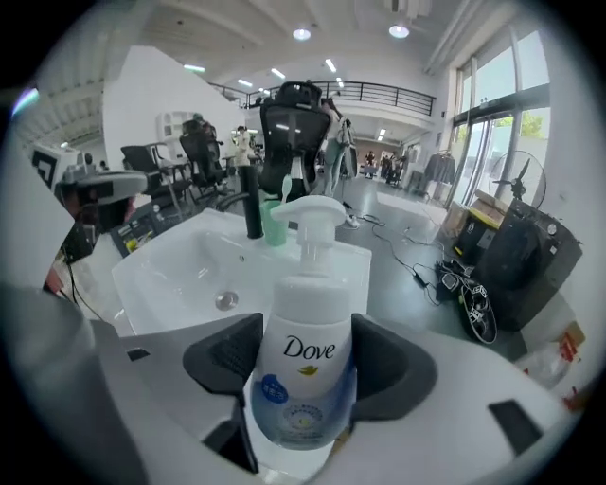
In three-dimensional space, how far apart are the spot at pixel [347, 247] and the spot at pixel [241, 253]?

10.6 inches.

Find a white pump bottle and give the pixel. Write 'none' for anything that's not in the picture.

[304, 321]

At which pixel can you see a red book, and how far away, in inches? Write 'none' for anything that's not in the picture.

none

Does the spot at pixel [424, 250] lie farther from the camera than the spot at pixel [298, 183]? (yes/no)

Yes.

